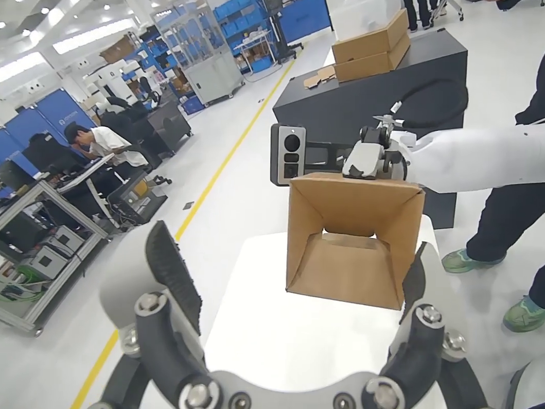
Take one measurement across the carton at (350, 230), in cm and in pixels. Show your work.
Actual span ≈ 8.1 cm
Edges: (339, 300), (359, 179)
Span in the image = √((359 - 339)² + (300 - 179)²) = 123 px
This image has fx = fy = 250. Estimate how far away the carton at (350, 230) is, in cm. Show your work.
Depth = focal length × actual span / span in the image = 250 × 8.1 / 123 = 16.5 cm
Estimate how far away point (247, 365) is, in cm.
57.3
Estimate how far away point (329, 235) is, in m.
0.186
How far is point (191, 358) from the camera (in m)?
0.071
